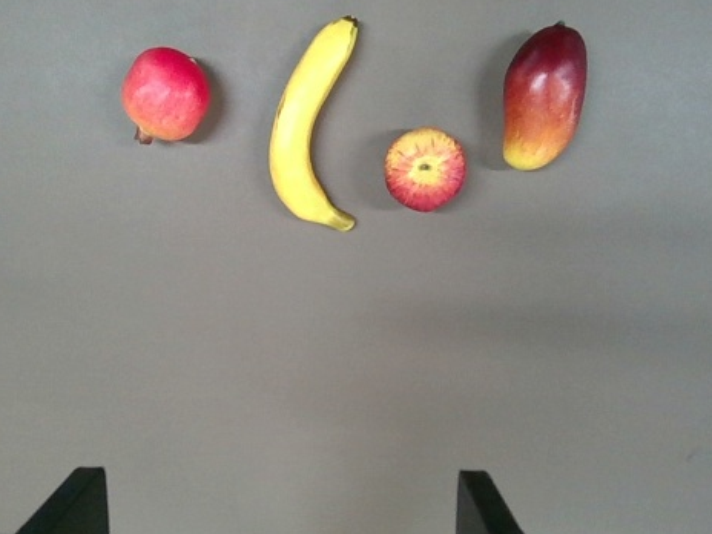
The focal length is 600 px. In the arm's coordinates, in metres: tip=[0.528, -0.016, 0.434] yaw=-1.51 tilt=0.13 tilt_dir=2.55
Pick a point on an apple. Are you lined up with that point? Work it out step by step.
Apple: at (425, 166)
Spot straight below the gripper: (343, 255)
Gap right in the image ≈ 0.073 m
Gap up in the image ≈ 0.087 m
Image right, in the arm's axes = (cos(yaw), sin(yaw)) = (cos(-1.51), sin(-1.51)) = (0.061, -0.998)
Image up, in the arm's axes = (-sin(yaw), cos(yaw)) = (0.998, 0.061)
Move = gap right · image right + gap up · image up = 0.073 · (0.061, -0.998) + 0.087 · (0.998, 0.061) = (0.091, -0.068) m
Target = tip + move = (0.528, -0.016) + (0.091, -0.068) = (0.619, -0.084) m
Length of the move = √(0.091² + (-0.068)²) = 0.114 m
Lined up (within 0.02 m)? 0.114 ≥ 0.02, so no
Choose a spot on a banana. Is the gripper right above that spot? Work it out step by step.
Banana: at (312, 79)
Spot straight below the gripper: (343, 255)
Gap right in the image ≈ -0.024 m
Gap up in the image ≈ 0.165 m
Image right, in the arm's axes = (cos(yaw), sin(yaw)) = (cos(-1.51), sin(-1.51)) = (0.061, -0.998)
Image up, in the arm's axes = (-sin(yaw), cos(yaw)) = (0.998, 0.061)
Move = gap right · image right + gap up · image up = -0.024 · (0.061, -0.998) + 0.165 · (0.998, 0.061) = (0.163, 0.034) m
Target = tip + move = (0.528, -0.016) + (0.163, 0.034) = (0.691, 0.018) m
Length of the move = √(0.163² + 0.034²) = 0.167 m
Lined up (within 0.02 m)? 0.167 ≥ 0.02, so no
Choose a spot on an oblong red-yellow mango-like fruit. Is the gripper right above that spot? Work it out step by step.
Oblong red-yellow mango-like fruit: at (545, 89)
Spot straight below the gripper: (343, 255)
Gap right in the image ≈ 0.172 m
Gap up in the image ≈ 0.148 m
Image right, in the arm's axes = (cos(yaw), sin(yaw)) = (cos(-1.51), sin(-1.51)) = (0.061, -0.998)
Image up, in the arm's axes = (-sin(yaw), cos(yaw)) = (0.998, 0.061)
Move = gap right · image right + gap up · image up = 0.172 · (0.061, -0.998) + 0.148 · (0.998, 0.061) = (0.158, -0.163) m
Target = tip + move = (0.528, -0.016) + (0.158, -0.163) = (0.686, -0.179) m
Length of the move = √(0.158² + (-0.163)²) = 0.227 m
Lined up (within 0.02 m)? 0.227 ≥ 0.02, so no
